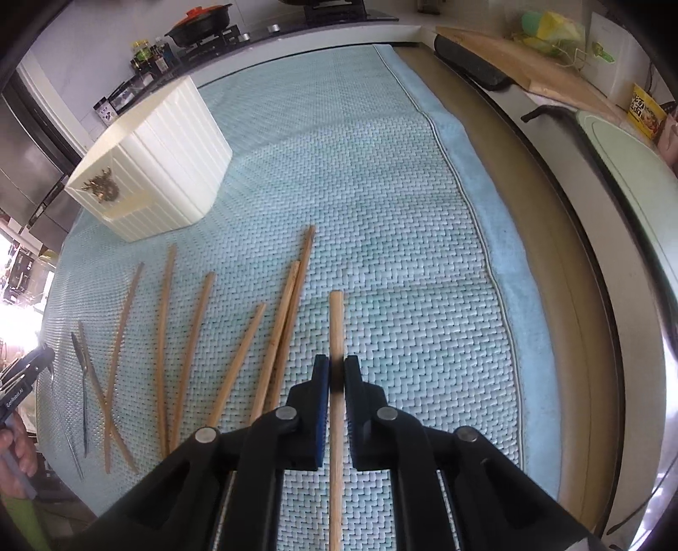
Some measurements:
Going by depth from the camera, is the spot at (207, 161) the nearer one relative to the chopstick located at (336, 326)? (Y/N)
N

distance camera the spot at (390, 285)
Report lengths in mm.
Approx. 182 mm

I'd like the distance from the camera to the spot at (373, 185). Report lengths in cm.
Approx. 22.0 cm

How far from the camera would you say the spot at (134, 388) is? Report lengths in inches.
Approx. 7.2 in

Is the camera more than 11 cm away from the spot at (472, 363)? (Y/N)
Y

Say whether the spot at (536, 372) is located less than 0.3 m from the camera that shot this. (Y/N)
Y

